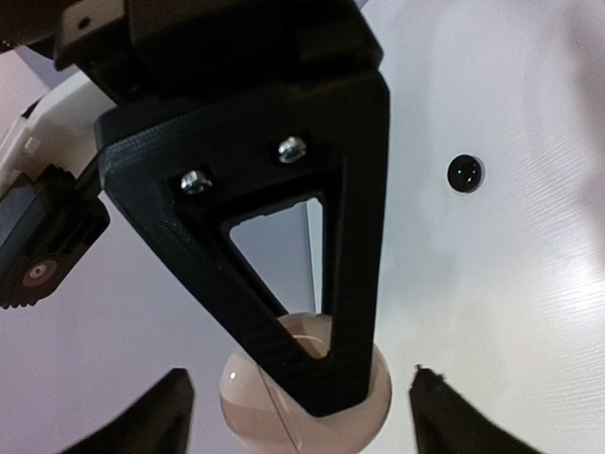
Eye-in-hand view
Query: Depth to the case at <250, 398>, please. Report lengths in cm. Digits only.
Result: 7.5
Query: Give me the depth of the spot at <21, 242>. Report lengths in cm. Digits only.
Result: 7.1
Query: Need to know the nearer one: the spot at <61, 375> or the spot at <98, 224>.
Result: spot at <98, 224>
